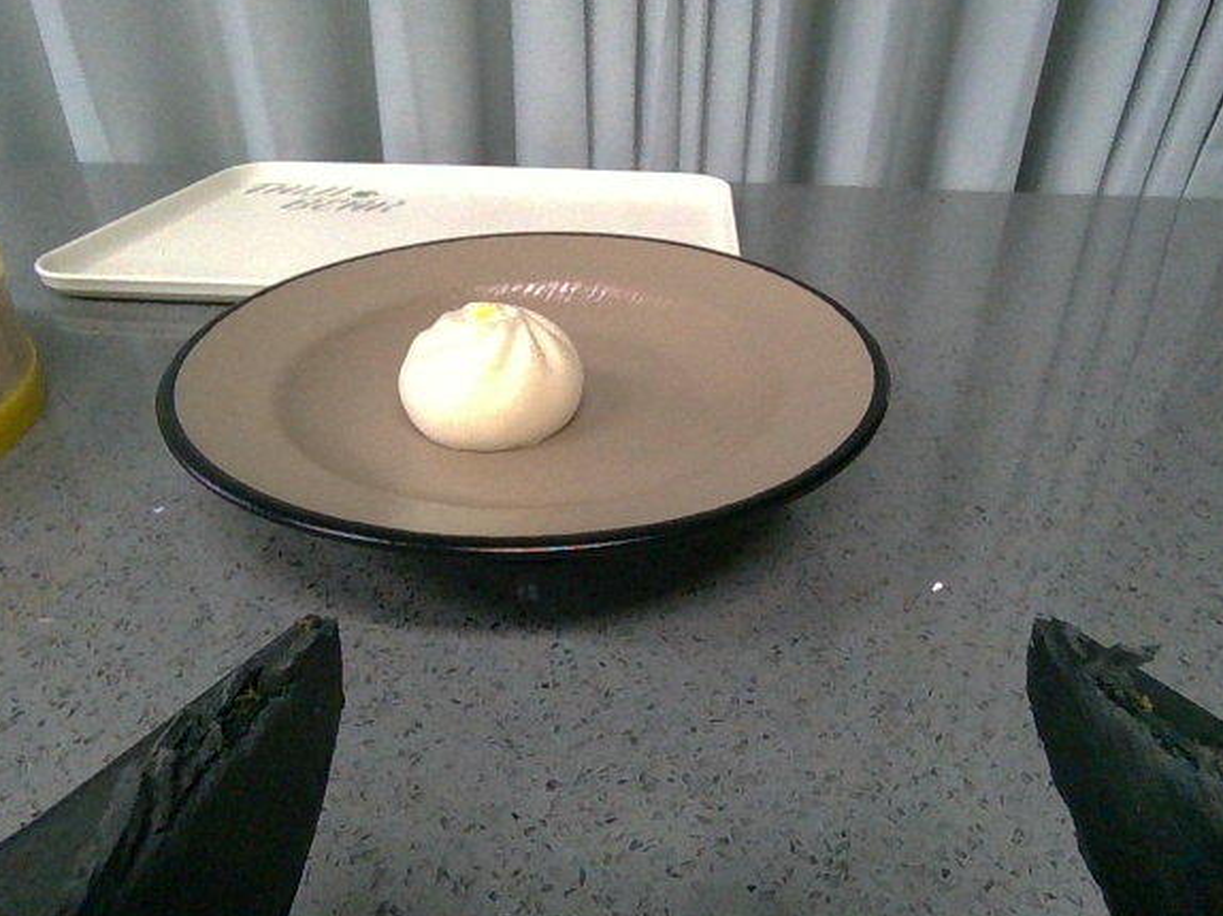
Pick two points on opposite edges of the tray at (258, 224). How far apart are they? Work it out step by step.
Physical span ≈ 42.5 cm
Opposite edges: (58, 247), (727, 188)
Apparent span = √((727 - 58)² + (247 - 188)²) = 672 px
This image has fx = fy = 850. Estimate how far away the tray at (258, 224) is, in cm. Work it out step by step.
Distance = focal length × physical span / apparent span = 850 × 42.5 / 672 = 53.8 cm
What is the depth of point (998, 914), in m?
0.163
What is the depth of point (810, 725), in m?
0.203
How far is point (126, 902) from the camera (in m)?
0.062
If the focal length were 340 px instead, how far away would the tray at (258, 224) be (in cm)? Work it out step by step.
Distance = focal length × physical span / apparent span = 340 × 42.5 / 672 = 21.5 cm
